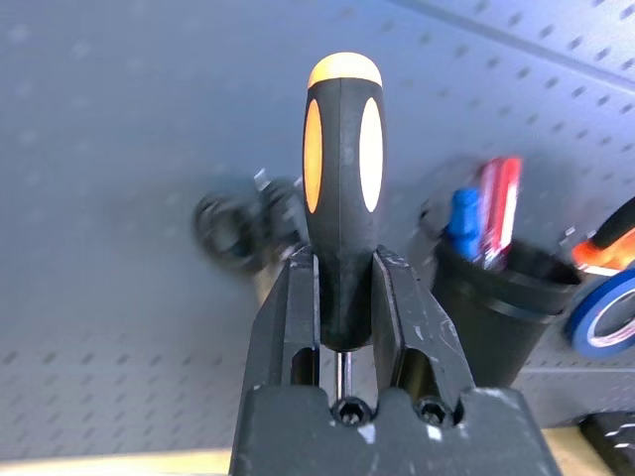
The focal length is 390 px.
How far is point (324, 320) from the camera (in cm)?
11.6
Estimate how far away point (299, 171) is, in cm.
24.2
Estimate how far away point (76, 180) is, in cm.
21.5
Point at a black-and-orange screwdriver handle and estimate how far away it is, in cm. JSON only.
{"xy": [344, 136], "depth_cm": 10.6}
